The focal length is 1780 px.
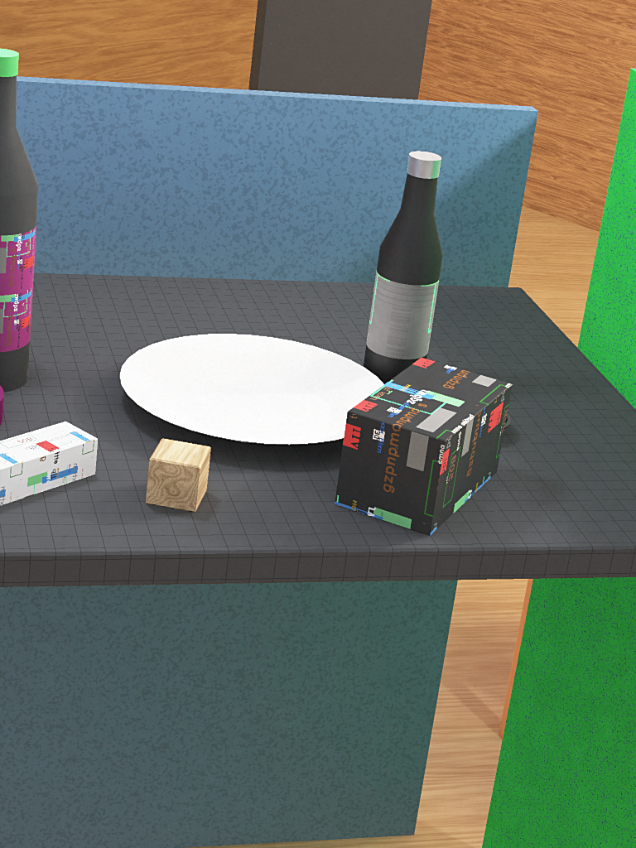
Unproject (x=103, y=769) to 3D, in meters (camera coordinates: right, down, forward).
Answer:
(-0.275, 0.443, 2.281)

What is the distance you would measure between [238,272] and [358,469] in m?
0.621

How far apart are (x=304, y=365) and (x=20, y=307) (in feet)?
0.947

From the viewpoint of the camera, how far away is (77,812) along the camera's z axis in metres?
2.301

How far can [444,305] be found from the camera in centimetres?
196.6

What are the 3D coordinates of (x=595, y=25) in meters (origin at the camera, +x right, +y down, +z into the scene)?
(0.779, -1.119, 4.998)

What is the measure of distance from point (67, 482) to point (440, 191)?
75.3 cm

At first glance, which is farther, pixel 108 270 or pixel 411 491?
pixel 108 270

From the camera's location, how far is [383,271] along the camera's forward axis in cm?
167.3

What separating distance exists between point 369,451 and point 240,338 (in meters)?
0.329

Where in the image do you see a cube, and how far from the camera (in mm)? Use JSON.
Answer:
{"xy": [178, 474], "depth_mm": 1431}

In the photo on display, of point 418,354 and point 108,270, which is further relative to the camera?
point 108,270

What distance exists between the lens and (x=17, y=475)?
1415mm

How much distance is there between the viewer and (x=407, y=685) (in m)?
2.339

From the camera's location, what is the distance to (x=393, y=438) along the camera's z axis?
1.439 meters

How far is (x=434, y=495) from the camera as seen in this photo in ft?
4.722

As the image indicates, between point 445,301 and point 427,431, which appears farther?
point 445,301

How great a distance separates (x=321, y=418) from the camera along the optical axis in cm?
163.4

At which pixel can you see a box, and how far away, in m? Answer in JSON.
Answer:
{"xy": [422, 445], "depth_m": 1.429}
